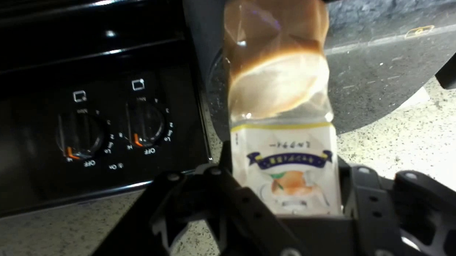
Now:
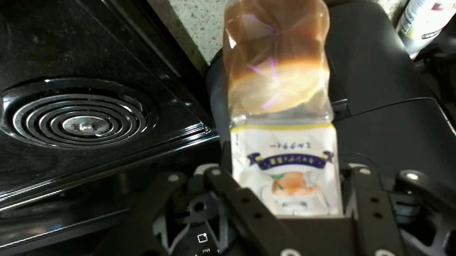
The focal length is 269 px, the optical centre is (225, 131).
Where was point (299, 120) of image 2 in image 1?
moved
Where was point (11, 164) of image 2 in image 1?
out of view
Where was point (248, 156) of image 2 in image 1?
moved
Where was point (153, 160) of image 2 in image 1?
[91, 12]
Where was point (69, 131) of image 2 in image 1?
out of view
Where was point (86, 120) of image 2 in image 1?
out of view
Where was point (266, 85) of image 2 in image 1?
moved
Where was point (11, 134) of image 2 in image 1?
out of view
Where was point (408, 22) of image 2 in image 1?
out of view
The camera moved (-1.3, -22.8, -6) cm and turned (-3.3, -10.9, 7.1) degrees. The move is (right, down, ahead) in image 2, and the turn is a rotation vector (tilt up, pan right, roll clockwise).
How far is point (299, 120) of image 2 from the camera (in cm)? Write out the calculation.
Same point in image 1: it moved, so can't triangulate
Depth ~ 14.0 cm
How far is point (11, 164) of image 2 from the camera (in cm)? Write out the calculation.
Same point in image 1: out of view, so can't triangulate
Depth ~ 41.0 cm
